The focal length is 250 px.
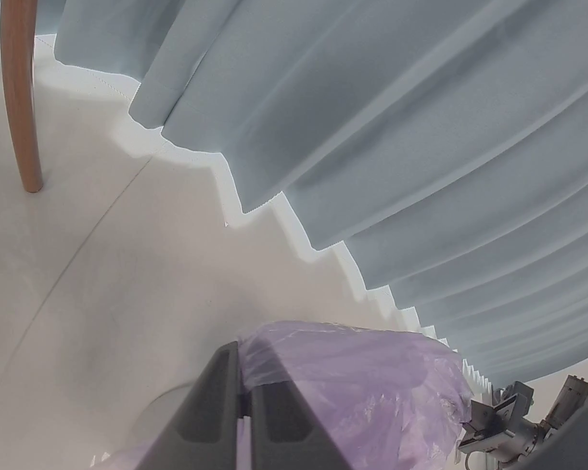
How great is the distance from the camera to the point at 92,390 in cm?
19.4

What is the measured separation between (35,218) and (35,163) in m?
0.073

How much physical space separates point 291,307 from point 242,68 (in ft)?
1.369

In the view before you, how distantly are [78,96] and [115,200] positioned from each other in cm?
22.5

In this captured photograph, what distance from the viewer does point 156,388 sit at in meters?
0.250

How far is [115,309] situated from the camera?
25.1cm

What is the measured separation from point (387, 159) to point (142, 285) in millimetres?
441

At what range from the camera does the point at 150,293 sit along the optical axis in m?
0.293

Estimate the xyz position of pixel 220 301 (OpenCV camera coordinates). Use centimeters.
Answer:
(-11.2, 10.5, 37.0)

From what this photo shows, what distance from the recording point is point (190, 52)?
10.08 inches

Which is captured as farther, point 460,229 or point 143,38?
point 460,229

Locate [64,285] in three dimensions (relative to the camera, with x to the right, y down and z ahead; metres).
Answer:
(-0.264, 0.067, 0.211)

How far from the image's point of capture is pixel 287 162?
373 mm

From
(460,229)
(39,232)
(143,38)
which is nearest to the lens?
(39,232)

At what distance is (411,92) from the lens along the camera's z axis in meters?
0.371

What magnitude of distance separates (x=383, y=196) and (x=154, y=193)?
1.302ft

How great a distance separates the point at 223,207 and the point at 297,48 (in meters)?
0.297

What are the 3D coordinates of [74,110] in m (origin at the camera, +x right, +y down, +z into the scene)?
(-0.355, -0.207, 0.277)

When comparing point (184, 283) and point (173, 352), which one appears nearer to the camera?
point (173, 352)

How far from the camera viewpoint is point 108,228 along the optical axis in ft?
0.906

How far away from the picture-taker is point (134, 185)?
0.327 metres

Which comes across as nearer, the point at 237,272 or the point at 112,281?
the point at 112,281

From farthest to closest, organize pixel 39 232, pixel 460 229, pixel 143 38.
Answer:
pixel 460 229 → pixel 143 38 → pixel 39 232
